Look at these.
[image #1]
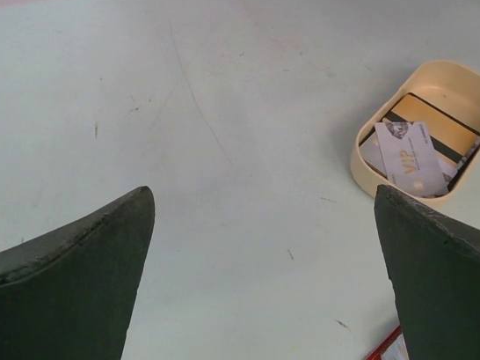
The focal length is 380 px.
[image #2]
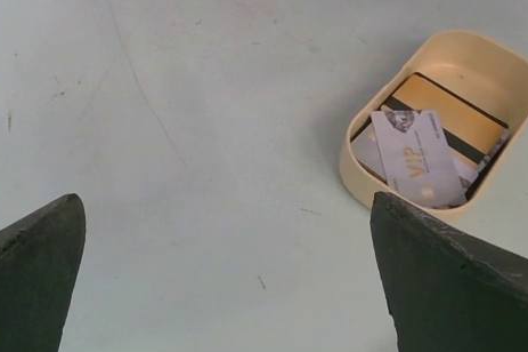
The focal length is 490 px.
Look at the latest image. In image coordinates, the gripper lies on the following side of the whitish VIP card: left.
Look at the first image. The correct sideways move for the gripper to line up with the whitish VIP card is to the right.
